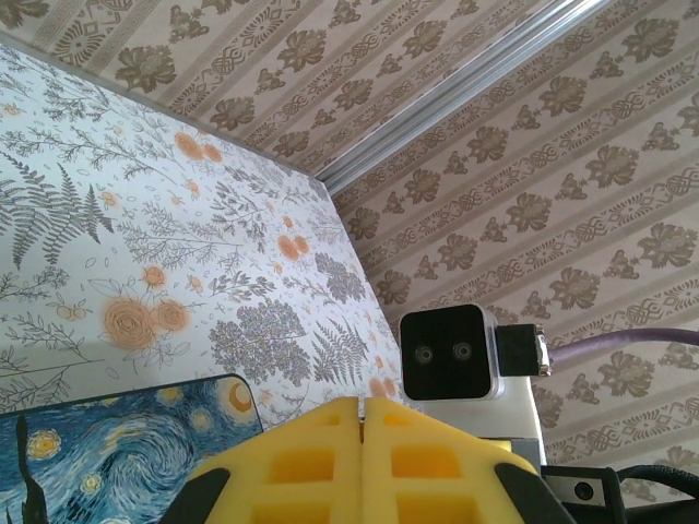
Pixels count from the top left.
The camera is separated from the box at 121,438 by 21.3cm.
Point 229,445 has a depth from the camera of 26.4cm.
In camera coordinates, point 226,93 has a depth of 57.7cm.
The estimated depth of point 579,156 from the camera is 67.0cm.
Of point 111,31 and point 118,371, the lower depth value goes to point 118,371.
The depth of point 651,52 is 63.3cm.
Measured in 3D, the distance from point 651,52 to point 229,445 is 77.3cm.
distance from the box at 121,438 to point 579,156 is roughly 70.8cm
